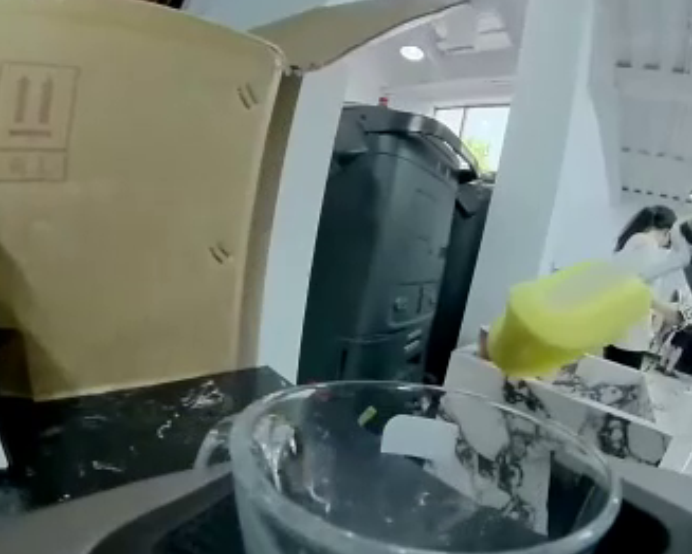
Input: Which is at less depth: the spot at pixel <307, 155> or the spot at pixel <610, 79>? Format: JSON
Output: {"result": "spot at pixel <307, 155>"}
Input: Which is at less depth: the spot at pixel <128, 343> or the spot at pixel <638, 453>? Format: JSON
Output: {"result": "spot at pixel <128, 343>"}
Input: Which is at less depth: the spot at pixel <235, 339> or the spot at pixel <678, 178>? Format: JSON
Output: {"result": "spot at pixel <235, 339>"}
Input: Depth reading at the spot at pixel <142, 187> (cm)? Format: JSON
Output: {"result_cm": 20.6}
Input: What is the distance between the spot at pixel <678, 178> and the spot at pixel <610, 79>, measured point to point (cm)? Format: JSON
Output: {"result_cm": 252.8}
